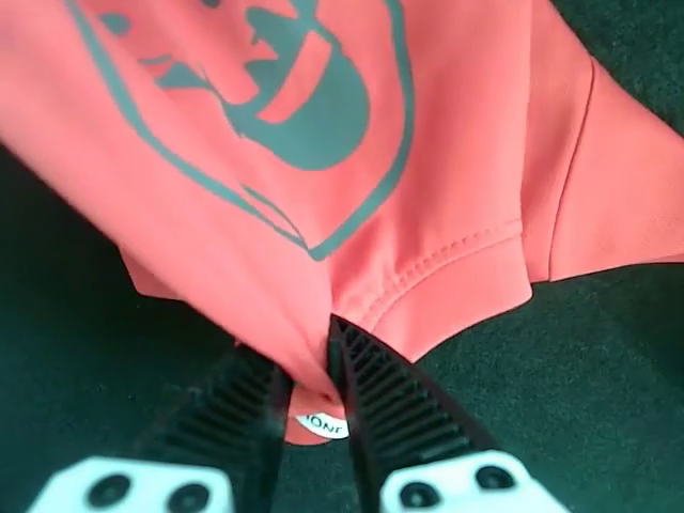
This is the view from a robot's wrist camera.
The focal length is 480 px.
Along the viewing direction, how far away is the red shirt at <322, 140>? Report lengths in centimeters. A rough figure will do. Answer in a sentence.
Along the camera's viewing axis, the red shirt at <322, 140> is 17 cm out.

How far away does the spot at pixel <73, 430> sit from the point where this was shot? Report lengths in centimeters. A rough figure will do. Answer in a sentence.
The spot at pixel <73, 430> sits 21 cm from the camera.

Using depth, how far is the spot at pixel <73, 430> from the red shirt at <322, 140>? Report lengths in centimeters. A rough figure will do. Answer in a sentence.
The distance from the spot at pixel <73, 430> to the red shirt at <322, 140> is 17 cm.

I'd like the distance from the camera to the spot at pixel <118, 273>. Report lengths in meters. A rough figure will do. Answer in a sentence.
The camera sees the spot at pixel <118, 273> at a depth of 0.19 m.

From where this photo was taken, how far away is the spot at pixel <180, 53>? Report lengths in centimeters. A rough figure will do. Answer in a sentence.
In camera coordinates, the spot at pixel <180, 53> has a depth of 15 cm.

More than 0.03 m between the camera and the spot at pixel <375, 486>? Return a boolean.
true

